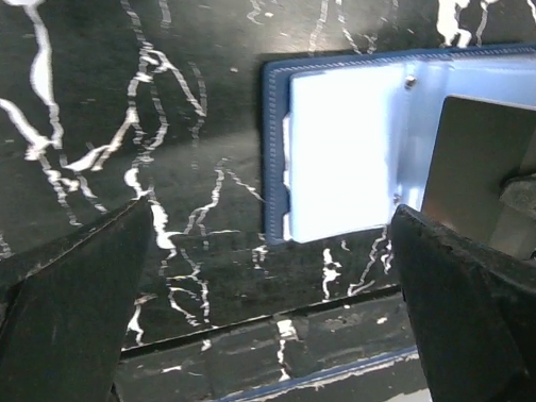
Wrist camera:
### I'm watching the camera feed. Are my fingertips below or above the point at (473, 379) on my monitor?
above

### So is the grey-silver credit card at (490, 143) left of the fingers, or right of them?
right

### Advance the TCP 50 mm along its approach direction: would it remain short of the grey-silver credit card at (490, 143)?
no

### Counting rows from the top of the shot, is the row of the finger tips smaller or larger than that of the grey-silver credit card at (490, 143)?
larger

